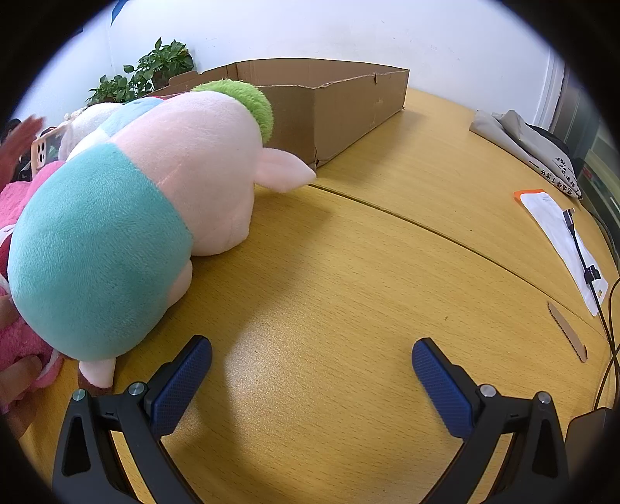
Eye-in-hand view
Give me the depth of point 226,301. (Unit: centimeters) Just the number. 12.8
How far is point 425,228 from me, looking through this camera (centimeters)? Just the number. 16.5
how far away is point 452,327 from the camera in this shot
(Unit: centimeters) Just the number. 11.6
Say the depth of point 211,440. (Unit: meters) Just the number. 0.083
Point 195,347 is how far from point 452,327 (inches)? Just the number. 5.2
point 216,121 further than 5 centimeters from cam Yes
